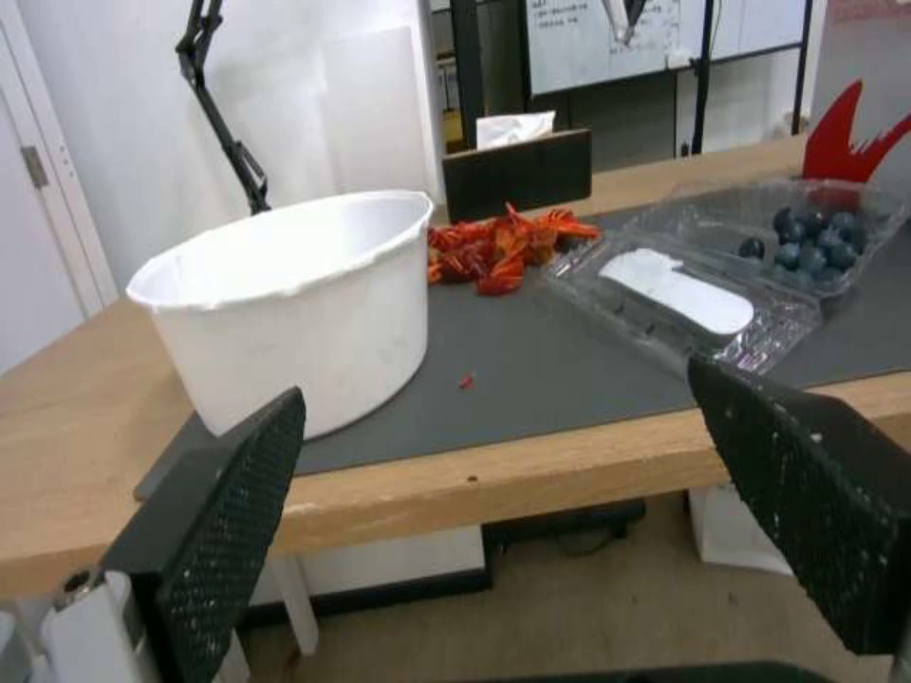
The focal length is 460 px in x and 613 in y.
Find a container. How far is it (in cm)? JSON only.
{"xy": [305, 295], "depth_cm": 27.0}
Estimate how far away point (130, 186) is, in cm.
83.1
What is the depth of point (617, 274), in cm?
38.0
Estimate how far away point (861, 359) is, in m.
0.286
